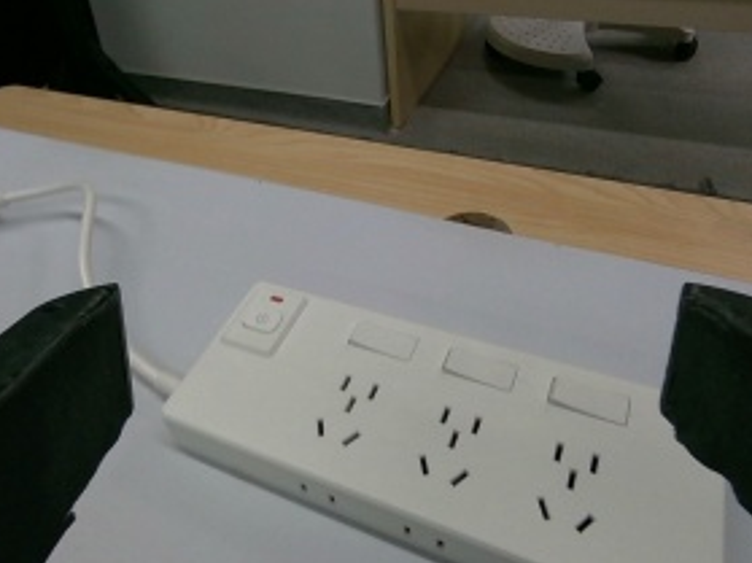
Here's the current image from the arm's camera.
Input: If an outpainting tool extended the scene outward past the power switch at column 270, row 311, away from the power strip, which border would grow, left or right?
Output: Left.
Input: Going left to right through the image, is the power switch the first of the power strip and the power switch you would count?
Output: Yes.
Input: Tearing strips off a print of this image starting at its bottom, which of the power strip or the power switch is torn away first?
Output: The power strip.
Input: Ranking the objects by how close they appear to the image's bottom edge, closest first, does the power switch rank above the power strip?
Output: No.
